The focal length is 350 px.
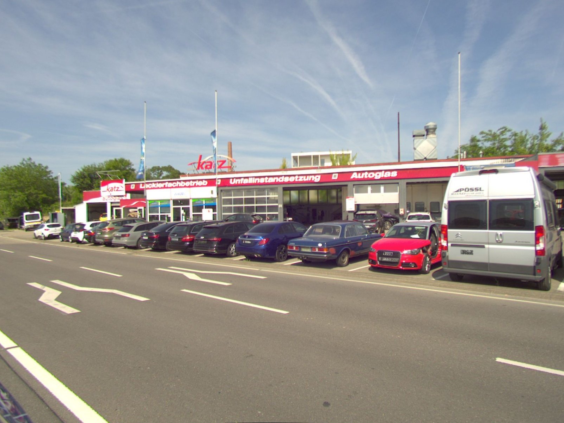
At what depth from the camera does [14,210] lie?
6373 cm

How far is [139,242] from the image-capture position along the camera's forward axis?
18.2 meters

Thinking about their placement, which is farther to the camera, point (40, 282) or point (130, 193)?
point (130, 193)

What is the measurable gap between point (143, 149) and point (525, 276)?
32.2 m

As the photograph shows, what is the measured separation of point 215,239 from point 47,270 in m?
5.86

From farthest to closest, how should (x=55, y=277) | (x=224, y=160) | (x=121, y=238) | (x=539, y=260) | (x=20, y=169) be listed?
1. (x=20, y=169)
2. (x=224, y=160)
3. (x=121, y=238)
4. (x=55, y=277)
5. (x=539, y=260)

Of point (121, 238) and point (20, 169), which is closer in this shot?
point (121, 238)

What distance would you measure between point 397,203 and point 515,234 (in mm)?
24817

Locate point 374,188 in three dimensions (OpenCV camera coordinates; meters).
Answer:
(8.37, -2.06, 32.37)

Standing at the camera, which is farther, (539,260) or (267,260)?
(267,260)

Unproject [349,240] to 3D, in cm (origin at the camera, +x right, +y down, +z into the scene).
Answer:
(225, 93, 1185)

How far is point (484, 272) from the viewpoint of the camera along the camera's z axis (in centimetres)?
799

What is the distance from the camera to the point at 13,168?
202 feet

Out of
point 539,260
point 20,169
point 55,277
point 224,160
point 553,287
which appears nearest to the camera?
point 539,260

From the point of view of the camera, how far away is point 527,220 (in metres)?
9.16

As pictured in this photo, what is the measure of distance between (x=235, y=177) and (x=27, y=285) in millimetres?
22593

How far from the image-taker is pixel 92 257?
1456 cm

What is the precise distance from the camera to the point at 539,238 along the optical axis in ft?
24.1

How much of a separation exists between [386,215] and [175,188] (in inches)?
727

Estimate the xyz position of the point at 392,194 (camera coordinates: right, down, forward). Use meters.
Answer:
(8.17, -1.26, 26.38)

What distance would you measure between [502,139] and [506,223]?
39.0 m

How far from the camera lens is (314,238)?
1141 cm

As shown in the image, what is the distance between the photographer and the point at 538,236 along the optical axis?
289 inches
